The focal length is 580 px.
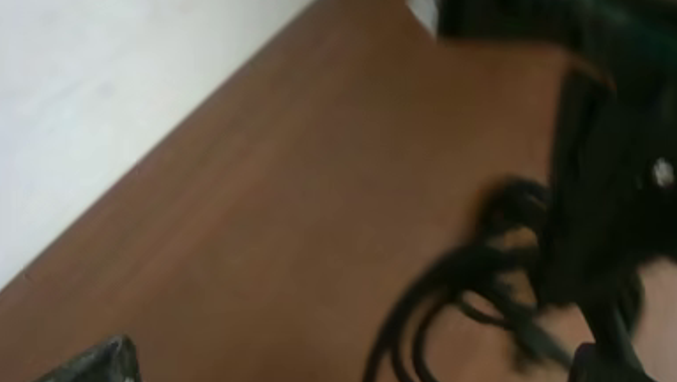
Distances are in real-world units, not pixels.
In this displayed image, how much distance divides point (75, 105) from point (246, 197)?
7.69 inches

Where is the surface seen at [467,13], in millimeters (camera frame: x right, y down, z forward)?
(33, -45, 142)

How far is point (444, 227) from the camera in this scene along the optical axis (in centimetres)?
53.3

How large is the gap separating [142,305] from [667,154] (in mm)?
491

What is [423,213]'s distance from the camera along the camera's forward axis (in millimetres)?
549

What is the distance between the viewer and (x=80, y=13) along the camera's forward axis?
55.7cm

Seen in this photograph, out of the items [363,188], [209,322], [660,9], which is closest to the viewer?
[660,9]

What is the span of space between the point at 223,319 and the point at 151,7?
340 mm

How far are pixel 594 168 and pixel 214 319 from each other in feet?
1.369

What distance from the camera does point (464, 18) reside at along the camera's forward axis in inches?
5.64

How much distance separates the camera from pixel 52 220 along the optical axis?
614 millimetres

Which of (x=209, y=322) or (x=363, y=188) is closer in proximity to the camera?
(x=209, y=322)

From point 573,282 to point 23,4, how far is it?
51.9 cm

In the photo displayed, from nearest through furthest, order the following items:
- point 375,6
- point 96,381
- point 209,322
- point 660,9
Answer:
point 96,381 → point 660,9 → point 209,322 → point 375,6

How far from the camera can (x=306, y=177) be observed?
0.608 m

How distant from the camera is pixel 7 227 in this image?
57.8cm

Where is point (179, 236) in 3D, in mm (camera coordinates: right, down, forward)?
(-161, 45, 593)

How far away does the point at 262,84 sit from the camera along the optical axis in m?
0.727

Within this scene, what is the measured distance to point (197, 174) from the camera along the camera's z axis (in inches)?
25.41

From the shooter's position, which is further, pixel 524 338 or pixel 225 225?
pixel 225 225

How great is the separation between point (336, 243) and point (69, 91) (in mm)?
306

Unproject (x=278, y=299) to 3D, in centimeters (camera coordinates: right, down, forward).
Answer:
(-5.3, 9.7, 52.1)

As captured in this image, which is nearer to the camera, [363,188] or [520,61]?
[363,188]
